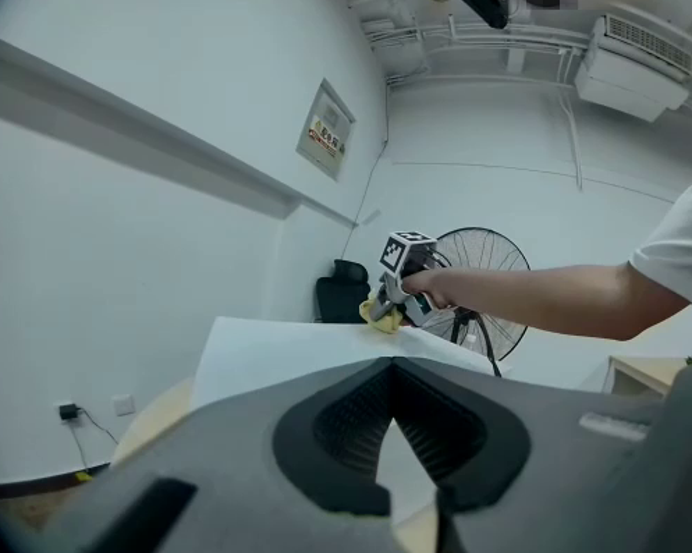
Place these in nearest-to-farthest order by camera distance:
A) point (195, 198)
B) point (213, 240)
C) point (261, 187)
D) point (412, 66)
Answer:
point (195, 198), point (213, 240), point (261, 187), point (412, 66)

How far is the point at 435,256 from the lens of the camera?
1.172 feet

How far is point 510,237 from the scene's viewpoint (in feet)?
4.111

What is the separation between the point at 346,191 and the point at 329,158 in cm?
29.0

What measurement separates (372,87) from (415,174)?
35.83 inches

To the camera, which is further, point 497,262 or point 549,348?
point 549,348

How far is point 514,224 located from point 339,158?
1.420 m

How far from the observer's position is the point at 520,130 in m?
1.161

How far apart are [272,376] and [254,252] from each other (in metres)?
1.087

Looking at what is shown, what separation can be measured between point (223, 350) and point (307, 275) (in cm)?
121.1

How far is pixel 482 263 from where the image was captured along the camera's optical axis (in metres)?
0.948

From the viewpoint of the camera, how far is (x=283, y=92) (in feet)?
2.827

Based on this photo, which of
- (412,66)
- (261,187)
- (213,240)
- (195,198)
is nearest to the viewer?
(195,198)

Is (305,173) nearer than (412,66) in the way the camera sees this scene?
Yes

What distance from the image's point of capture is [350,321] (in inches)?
62.78

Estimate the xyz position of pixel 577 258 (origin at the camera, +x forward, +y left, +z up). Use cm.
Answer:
(98.6, -167.8, 9.5)

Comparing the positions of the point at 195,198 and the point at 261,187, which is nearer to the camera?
the point at 195,198

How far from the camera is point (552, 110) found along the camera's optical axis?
3.192 ft

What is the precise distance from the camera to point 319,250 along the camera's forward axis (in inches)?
59.18

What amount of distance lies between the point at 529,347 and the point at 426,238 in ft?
5.028

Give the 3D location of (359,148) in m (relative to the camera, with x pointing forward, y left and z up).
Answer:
(1.543, -0.084, 1.046)

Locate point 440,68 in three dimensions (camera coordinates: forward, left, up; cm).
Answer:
(138.9, -85.6, 208.9)

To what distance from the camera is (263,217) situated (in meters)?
1.192
